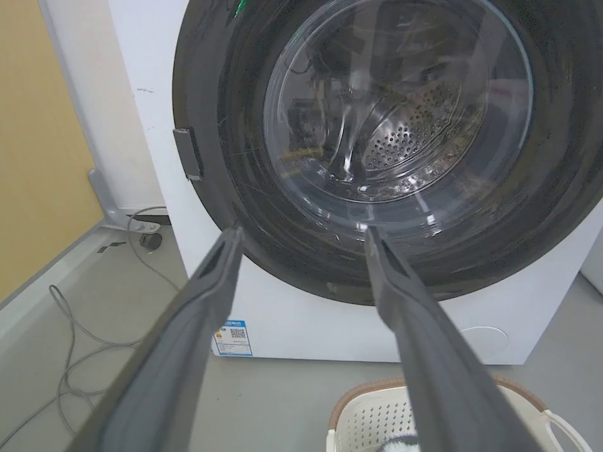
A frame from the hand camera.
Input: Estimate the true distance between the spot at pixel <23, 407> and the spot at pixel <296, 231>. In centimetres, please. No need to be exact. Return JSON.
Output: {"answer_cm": 67}
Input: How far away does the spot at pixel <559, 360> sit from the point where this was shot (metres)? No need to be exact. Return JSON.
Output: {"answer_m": 0.60}
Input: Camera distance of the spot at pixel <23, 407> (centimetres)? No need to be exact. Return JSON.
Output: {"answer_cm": 60}
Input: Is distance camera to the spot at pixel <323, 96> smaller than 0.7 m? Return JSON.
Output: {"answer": true}
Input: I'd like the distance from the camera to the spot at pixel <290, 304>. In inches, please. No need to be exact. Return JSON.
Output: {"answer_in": 21}
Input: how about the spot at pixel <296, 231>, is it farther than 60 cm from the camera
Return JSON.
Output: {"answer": false}
